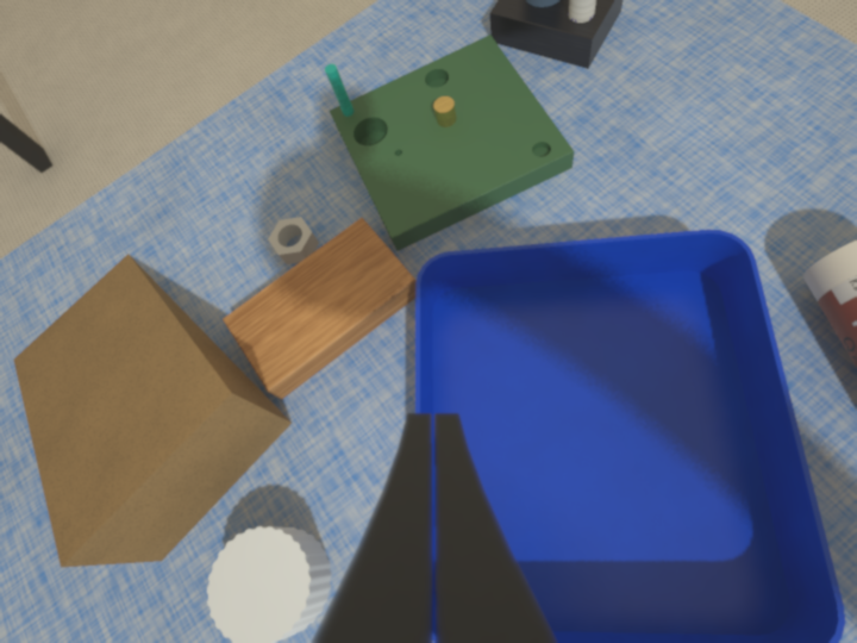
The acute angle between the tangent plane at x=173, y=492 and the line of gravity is 0°.
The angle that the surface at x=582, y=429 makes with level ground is 0°.
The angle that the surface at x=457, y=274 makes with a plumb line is 0°.
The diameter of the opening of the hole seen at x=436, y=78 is 1.7 centimetres.
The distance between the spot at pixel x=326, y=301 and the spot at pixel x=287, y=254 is 5.0 centimetres.
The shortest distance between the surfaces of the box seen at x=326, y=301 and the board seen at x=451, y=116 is 0.5 centimetres.
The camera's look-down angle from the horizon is 67°.
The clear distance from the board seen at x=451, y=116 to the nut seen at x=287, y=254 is 4.3 centimetres.
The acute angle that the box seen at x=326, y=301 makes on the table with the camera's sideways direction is 37°.
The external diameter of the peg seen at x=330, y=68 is 0.8 centimetres.
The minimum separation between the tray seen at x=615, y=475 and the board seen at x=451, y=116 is 3.9 centimetres.
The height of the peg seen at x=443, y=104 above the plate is 1.3 centimetres.
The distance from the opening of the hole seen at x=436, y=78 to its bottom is 0.9 centimetres.
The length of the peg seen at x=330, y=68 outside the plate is 3.8 centimetres.
